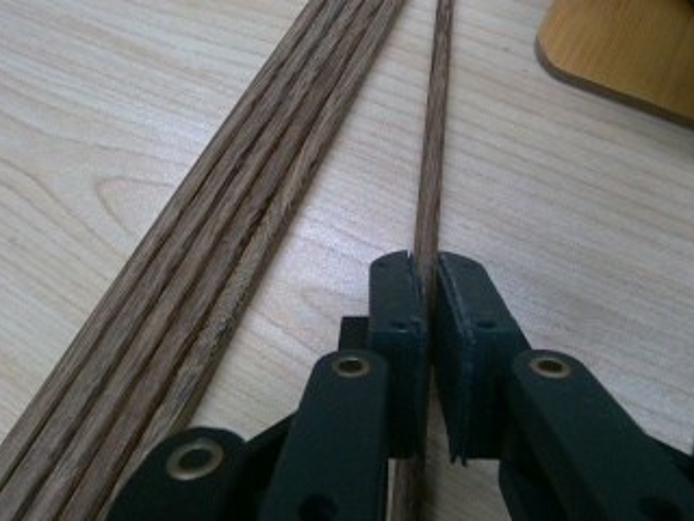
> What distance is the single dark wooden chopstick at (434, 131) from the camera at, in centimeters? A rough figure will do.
13 cm from the camera.
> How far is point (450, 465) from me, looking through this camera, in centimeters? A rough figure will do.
9 cm or so.
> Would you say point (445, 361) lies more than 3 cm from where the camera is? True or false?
true
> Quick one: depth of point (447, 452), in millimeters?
It's about 88 mm away.
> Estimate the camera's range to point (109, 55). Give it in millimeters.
That's 150 mm.
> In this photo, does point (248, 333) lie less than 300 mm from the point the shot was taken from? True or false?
true
